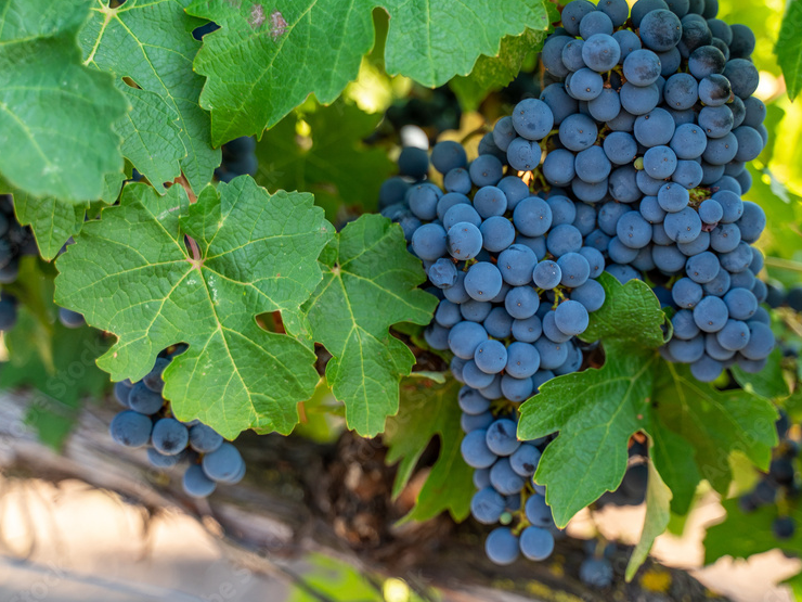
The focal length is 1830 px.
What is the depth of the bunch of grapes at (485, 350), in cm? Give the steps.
Endpoints: (416, 148), (541, 560)
Physical size ≈ 15.3 cm
Size in the image = √((541 - 416)² + (560 - 148)²) = 431 px
Distance from the camera = focal length · physical size / size in the image = 1830 · 15.3 / 431 = 65.0 cm
